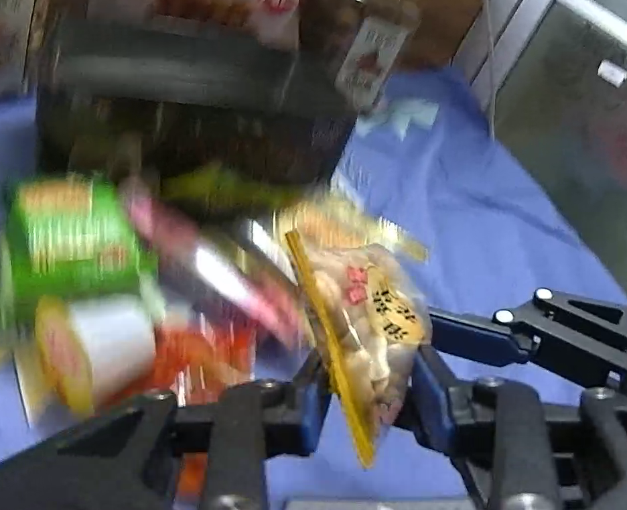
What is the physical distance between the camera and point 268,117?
28.6 centimetres

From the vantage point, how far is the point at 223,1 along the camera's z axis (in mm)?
377

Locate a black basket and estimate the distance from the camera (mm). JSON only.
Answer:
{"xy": [193, 112], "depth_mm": 264}

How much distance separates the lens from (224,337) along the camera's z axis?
24.6cm

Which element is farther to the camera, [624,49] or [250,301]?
[624,49]

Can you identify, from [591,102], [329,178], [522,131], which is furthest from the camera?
[522,131]

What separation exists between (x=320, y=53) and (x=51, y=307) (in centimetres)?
37.8

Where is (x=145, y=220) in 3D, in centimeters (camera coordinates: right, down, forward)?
(-9.2, -1.8, 25.9)

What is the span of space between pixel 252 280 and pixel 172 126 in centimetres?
9.7

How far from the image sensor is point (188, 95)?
0.841 ft

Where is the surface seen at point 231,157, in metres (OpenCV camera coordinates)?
(-0.050, -0.058, 0.295)

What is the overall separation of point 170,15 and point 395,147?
25.0 cm

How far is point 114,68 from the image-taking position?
0.847 feet

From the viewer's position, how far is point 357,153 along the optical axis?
0.452 metres

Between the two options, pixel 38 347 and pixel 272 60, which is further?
pixel 272 60

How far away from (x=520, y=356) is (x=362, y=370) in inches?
3.38

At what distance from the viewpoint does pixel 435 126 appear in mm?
527

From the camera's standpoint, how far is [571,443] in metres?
0.085
